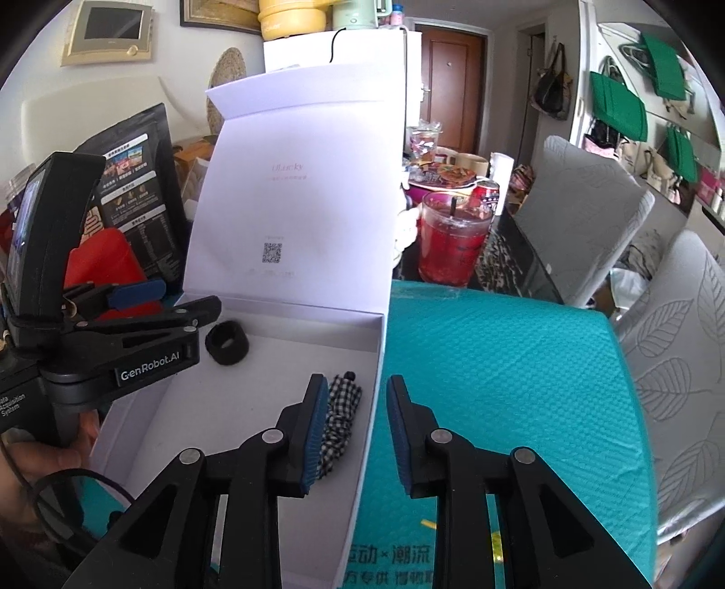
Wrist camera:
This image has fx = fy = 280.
Between point 311,101 and point 578,399, the one lying at greater depth is point 311,101.
The range from the camera to point 451,382 is 25 centimeters.
The real-world distance between point 381,169 and point 578,399 is approximately 30 centimeters.
